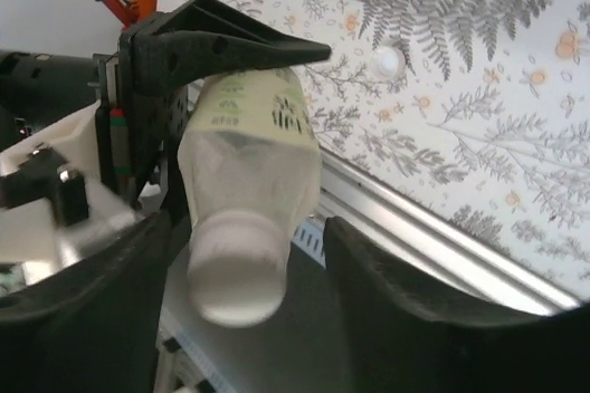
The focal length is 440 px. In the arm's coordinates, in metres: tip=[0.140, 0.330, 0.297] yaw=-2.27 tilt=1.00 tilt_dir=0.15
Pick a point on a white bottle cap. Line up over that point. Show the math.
White bottle cap: at (232, 279)
Spot straight below the gripper: (246, 222)
Error right in the picture: about 0.019 m (measured in the arm's xy plane; from this camera angle, the point appears left of the landing spot)
Error up in the picture: about -0.007 m
Picture right, in the arm's axes = (cos(yaw), sin(yaw)) = (cos(-2.27), sin(-2.27)) = (-0.644, -0.765)
Picture up, in the arm's axes = (-sin(yaw), cos(yaw)) = (0.765, -0.644)
Move = error right * picture right + error up * picture up = 0.019 * (-0.644, -0.765) + (-0.007) * (0.765, -0.644) = (-0.018, -0.010) m
New position = tip + move = (0.140, 0.330) + (-0.018, -0.010) = (0.122, 0.320) m
Distance to move = sqrt((-0.018)^2 + (-0.010)^2) = 0.021 m
Already lined up (within 0.02 m)? 0.021 >= 0.02, so no
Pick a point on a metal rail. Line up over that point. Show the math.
Metal rail: at (428, 223)
Spot straight below the gripper: (246, 222)
Error right in the picture: about -0.073 m (measured in the arm's xy plane; from this camera angle, the point appears right of the landing spot)
Error up in the picture: about -0.103 m
Picture right, in the arm's axes = (cos(yaw), sin(yaw)) = (cos(-2.27), sin(-2.27)) = (-0.644, -0.765)
Picture up, in the arm's axes = (-sin(yaw), cos(yaw)) = (0.765, -0.644)
Move = error right * picture right + error up * picture up = -0.073 * (-0.644, -0.765) + (-0.103) * (0.765, -0.644) = (-0.032, 0.122) m
New position = tip + move = (0.140, 0.330) + (-0.032, 0.122) = (0.108, 0.452) m
Distance to move = sqrt((-0.032)^2 + 0.122^2) = 0.126 m
Already lined up (within 0.02 m)? 0.126 >= 0.02, so no
